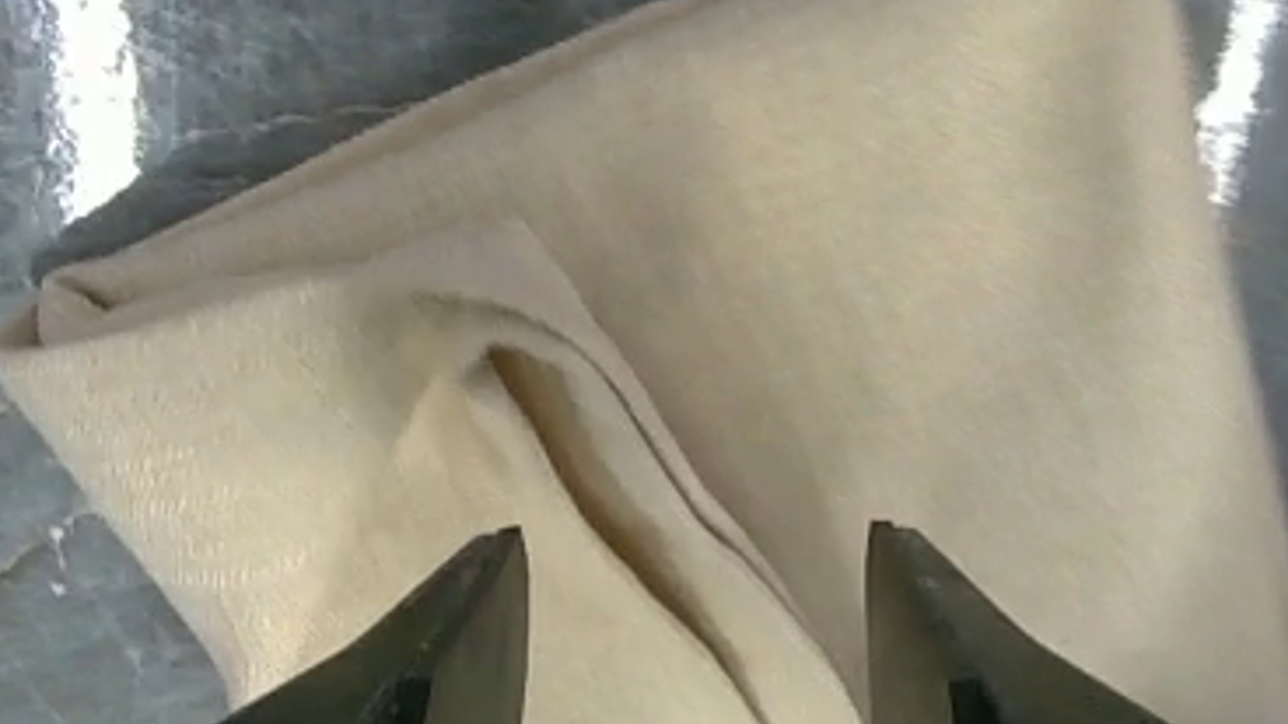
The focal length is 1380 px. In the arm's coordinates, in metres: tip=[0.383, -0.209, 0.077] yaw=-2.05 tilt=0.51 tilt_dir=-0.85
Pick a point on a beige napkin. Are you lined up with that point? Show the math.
Beige napkin: pixel (824, 246)
Where the gripper would land: (633, 404)
Error right in the picture ≈ 0.031 m
Error up in the picture ≈ 0.016 m
Picture right, in the arm's axes = (cos(yaw), sin(yaw)) = (cos(-2.05), sin(-2.05)) = (-0.461, -0.887)
Picture up, in the arm's axes = (-sin(yaw), cos(yaw)) = (0.887, -0.461)
Move = error right · picture right + error up · picture up = 0.031 · (-0.461, -0.887) + 0.016 · (0.887, -0.461) = (0.000, -0.035) m
Goal = tip + move = (0.383, -0.209) + (0.000, -0.035) = (0.383, -0.244) m
Distance to move = √(0.000² + (-0.035)²) = 0.035 m
Lined up (within 0.02 m)? 0.035 ≥ 0.02, so no
